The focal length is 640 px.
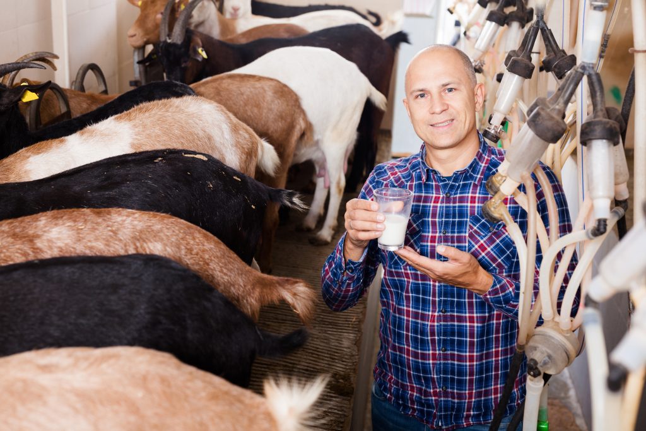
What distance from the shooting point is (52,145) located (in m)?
2.50

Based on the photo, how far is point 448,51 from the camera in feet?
5.95

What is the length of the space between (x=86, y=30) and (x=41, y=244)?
3597 millimetres

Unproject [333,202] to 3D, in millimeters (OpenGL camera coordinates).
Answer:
(74, 89, -4523)

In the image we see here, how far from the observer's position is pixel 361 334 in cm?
334

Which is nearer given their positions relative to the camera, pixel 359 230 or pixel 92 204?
pixel 359 230

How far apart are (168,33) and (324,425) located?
372 cm

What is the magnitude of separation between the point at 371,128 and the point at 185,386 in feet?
15.1

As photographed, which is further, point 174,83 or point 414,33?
point 414,33

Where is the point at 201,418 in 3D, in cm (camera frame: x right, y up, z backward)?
(-20, -33, -104)

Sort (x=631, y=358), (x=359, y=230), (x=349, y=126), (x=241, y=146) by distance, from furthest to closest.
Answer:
(x=349, y=126), (x=241, y=146), (x=359, y=230), (x=631, y=358)

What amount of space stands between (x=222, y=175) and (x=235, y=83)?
5.25 feet

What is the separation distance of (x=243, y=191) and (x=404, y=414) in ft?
3.04

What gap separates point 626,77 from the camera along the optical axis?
2516 millimetres

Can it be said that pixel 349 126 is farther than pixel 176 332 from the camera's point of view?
Yes

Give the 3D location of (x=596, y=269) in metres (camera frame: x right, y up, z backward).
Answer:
(1.26, -0.25, -2.95)

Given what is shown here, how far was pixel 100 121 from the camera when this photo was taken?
293cm

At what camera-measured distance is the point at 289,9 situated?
7.83m

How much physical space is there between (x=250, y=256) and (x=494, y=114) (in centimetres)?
103

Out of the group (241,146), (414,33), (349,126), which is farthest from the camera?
(414,33)

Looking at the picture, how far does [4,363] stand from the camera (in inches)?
43.4

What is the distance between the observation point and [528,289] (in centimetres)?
141

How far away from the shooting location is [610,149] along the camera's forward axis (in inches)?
45.2
